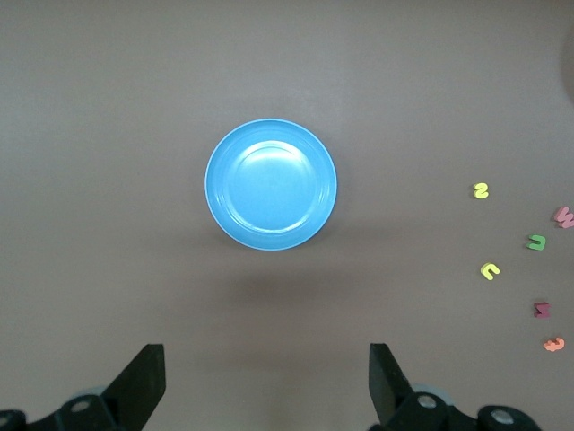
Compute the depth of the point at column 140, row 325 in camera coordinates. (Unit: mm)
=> 579 mm
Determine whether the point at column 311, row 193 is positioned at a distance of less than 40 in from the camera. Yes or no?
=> yes
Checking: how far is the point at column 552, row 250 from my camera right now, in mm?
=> 564 mm
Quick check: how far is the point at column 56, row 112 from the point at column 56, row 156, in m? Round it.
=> 0.07 m
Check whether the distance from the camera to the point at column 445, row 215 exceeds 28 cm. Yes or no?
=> yes
